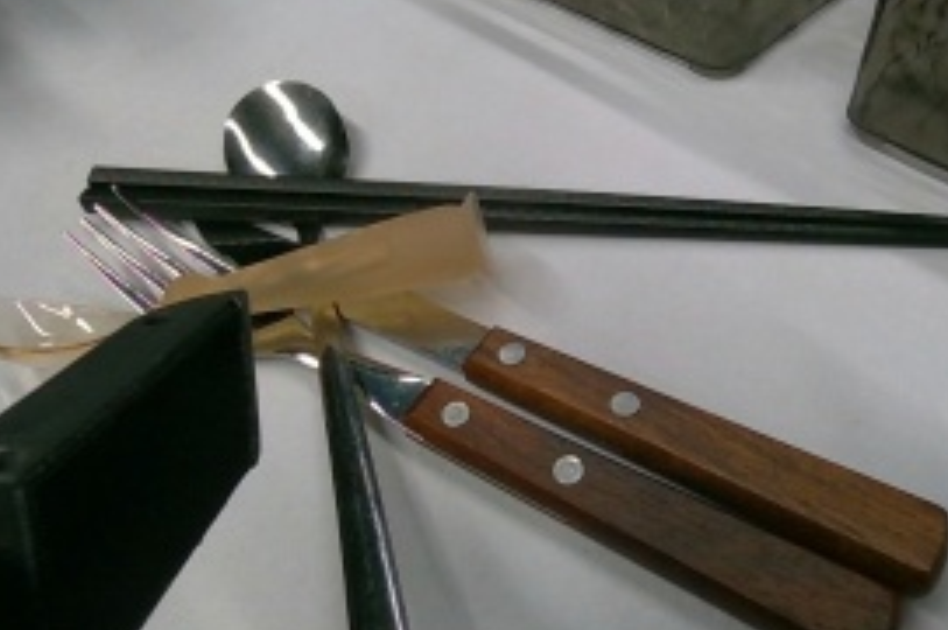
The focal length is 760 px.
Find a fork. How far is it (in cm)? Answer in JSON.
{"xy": [138, 267], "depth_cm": 20.5}
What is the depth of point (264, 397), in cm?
17.1
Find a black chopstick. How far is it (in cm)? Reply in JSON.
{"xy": [201, 197], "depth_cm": 21.1}
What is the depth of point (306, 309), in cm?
18.0
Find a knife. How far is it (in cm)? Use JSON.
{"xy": [869, 526], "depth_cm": 13.0}
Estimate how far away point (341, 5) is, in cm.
29.2
